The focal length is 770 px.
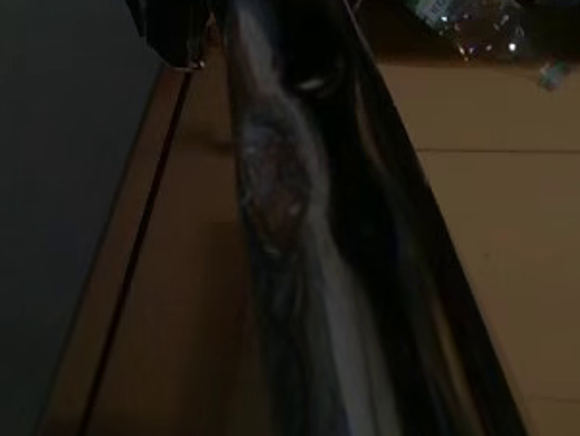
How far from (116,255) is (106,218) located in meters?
0.020

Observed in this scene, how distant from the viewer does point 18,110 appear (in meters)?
0.464

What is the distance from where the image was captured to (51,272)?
1.203 ft

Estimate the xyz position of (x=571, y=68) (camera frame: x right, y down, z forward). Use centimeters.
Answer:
(22.7, -12.4, 66.0)

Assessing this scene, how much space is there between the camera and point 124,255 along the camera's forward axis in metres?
0.403

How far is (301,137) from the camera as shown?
0.062 metres

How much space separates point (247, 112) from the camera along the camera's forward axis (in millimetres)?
64

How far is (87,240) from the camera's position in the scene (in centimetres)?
38.0

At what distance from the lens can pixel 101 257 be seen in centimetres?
37.7

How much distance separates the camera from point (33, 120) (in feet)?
1.497

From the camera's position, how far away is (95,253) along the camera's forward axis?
1.226ft

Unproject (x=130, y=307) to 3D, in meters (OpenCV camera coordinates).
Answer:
(-0.086, 0.048, 0.408)

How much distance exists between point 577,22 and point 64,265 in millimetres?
517

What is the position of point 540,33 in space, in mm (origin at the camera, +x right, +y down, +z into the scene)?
(210, -157, 676)
